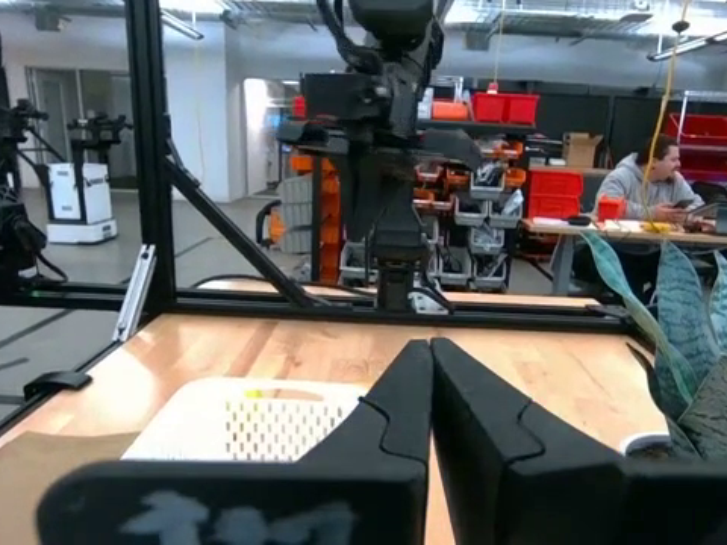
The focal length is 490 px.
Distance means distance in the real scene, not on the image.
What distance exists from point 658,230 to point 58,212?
379.9cm

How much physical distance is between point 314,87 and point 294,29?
445.4cm

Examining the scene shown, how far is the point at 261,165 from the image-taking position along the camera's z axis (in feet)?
15.084

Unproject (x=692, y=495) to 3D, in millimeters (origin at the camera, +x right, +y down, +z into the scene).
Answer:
(23, 16, 34)

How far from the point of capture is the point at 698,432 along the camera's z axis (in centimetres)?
27.0

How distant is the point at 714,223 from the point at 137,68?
2.338 meters

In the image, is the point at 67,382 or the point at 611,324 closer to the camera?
the point at 67,382

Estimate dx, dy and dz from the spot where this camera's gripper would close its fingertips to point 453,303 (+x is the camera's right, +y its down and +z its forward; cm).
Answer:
(12.9, 3.0, 66.2)

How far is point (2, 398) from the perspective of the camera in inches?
73.67

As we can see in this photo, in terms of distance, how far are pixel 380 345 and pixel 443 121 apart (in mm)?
1551

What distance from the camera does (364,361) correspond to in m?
0.603

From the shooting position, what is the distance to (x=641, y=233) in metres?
1.970

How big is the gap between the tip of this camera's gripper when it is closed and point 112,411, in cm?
45.1

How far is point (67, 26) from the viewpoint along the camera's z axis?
387.4cm

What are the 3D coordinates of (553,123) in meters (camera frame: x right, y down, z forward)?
(1.433, -1.121, 3.644)

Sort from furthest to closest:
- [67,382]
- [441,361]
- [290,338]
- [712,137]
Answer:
[712,137]
[290,338]
[67,382]
[441,361]

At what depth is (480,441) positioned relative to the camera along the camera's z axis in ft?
0.215

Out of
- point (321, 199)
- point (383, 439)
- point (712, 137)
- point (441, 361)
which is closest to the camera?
point (383, 439)

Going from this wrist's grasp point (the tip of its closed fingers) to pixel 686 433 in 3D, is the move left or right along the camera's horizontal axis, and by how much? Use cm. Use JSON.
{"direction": "right", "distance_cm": 17.6}

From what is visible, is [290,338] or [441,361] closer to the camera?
[441,361]

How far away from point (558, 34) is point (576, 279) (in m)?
2.743

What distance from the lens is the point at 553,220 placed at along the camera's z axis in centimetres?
215.3

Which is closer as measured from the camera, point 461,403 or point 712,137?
point 461,403

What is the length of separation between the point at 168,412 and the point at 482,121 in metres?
1.912

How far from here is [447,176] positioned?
2059 mm

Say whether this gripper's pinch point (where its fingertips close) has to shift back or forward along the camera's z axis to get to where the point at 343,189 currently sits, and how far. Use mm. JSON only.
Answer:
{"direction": "forward", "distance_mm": 315}

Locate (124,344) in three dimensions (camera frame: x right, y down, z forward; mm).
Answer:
(-295, 89, 614)
